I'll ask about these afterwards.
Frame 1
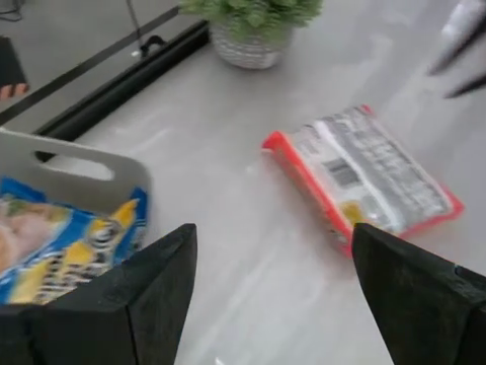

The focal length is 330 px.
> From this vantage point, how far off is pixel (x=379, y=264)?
approximately 8.7 cm
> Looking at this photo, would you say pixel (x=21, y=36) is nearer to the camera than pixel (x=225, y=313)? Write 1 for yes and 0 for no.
0
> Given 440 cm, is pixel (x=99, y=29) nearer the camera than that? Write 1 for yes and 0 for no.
1
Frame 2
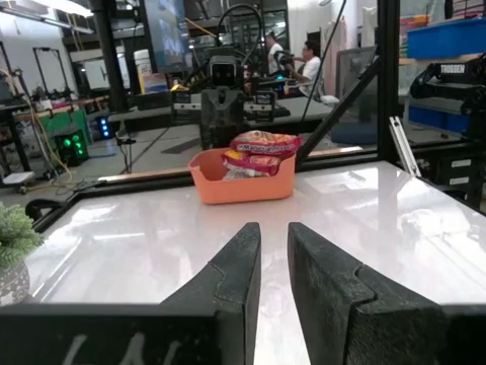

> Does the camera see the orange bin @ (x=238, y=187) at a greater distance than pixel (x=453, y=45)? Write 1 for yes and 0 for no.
0
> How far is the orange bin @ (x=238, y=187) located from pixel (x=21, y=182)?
approximately 426.7 cm
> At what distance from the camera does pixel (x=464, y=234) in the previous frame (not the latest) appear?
approximately 27.7 cm
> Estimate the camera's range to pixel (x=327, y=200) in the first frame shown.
approximately 25.4 cm
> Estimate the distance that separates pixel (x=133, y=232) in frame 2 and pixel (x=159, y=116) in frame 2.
approximately 65.5 cm
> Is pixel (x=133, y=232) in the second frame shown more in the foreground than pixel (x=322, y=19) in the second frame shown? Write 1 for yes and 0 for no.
1
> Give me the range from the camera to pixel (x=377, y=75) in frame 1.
approximately 39.0 cm
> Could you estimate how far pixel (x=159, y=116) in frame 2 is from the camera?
approximately 113.1 cm
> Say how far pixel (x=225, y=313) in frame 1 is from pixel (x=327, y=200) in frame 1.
approximately 11.4 cm
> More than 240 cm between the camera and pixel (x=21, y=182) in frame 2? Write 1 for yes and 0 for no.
1
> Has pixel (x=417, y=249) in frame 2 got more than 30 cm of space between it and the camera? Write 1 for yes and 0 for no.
1
